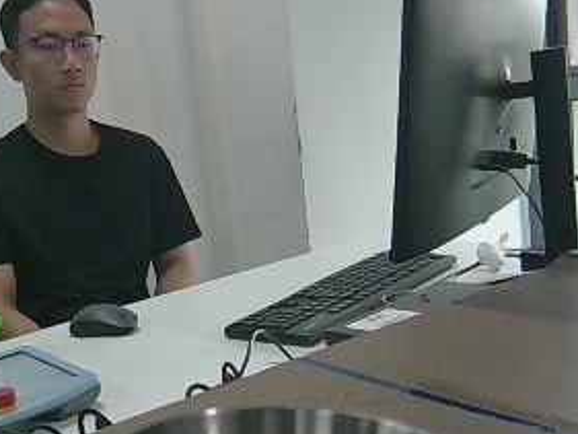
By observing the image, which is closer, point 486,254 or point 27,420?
point 27,420

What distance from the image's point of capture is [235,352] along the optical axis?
123.6 centimetres

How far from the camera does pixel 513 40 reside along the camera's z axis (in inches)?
49.08

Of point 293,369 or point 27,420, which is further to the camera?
point 27,420

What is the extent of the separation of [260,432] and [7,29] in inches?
72.86

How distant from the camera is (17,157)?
1831 millimetres

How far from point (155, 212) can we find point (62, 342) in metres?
0.651

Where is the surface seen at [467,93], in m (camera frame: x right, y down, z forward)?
(0.204, -0.140, 1.139)

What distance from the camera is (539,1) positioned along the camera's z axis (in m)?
1.312

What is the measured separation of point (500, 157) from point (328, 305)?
1.010 feet

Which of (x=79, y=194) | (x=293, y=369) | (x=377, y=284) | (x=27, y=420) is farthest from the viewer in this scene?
(x=79, y=194)

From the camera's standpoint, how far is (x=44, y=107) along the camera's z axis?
1860 millimetres

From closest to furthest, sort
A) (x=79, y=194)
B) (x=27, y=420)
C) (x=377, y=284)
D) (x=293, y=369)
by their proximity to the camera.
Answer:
(x=293, y=369)
(x=27, y=420)
(x=377, y=284)
(x=79, y=194)

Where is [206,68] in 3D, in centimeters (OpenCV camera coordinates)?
(-22.7, -40.3, 264.7)

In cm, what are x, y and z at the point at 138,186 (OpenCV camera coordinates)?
(-30.7, -6.3, 194.9)

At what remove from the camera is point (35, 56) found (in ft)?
5.996

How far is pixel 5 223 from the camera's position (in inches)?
69.96

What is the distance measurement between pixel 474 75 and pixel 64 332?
2.304ft

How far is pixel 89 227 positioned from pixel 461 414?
4.162ft

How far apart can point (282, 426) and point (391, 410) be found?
1.969 feet

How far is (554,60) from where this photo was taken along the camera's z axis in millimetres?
1182

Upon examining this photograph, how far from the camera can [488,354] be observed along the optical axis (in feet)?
2.731
